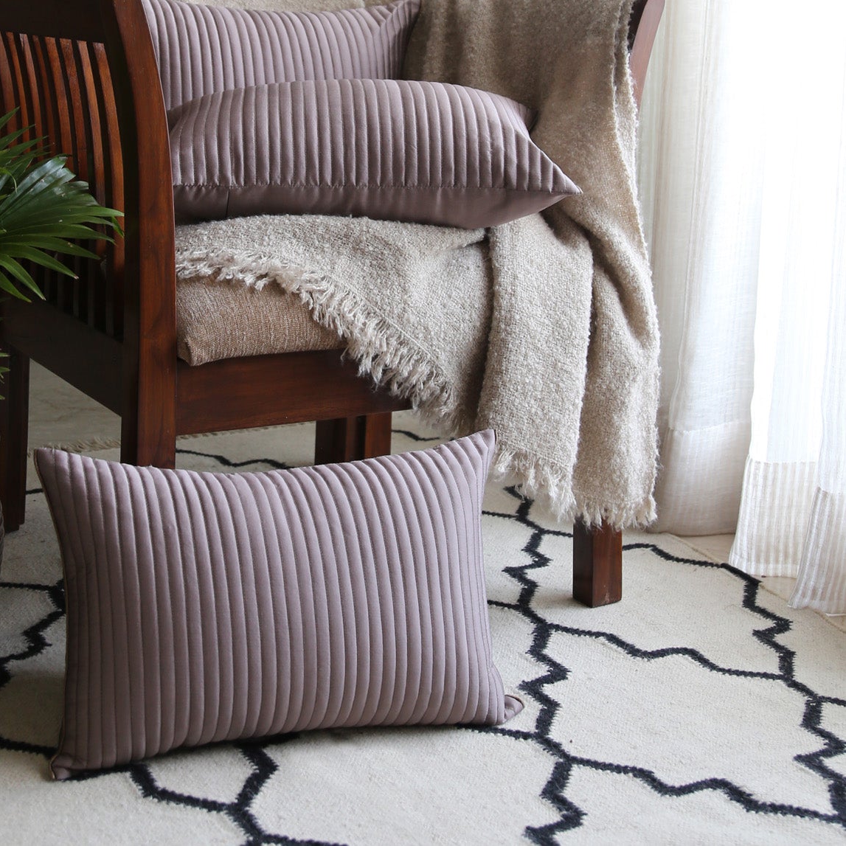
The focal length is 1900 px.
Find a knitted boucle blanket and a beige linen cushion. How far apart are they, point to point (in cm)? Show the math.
Knitted boucle blanket: at (510, 288), depth ≈ 235.5 cm
Beige linen cushion: at (242, 321), depth ≈ 219.3 cm
Difference in the image plane ≈ 33.0 cm
Depth difference = 235.5 − 219.3 = 16.2 cm
Total distance = √(difference in the image plane² + depth difference²) = √(33.0² + 16.2²) = 36.8 cm
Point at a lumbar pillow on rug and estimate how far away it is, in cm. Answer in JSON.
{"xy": [271, 600], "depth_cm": 207.0}
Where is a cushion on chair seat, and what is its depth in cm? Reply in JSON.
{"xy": [361, 155], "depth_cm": 233.5}
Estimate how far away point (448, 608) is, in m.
2.15
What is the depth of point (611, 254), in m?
2.45
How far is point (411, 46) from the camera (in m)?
2.83
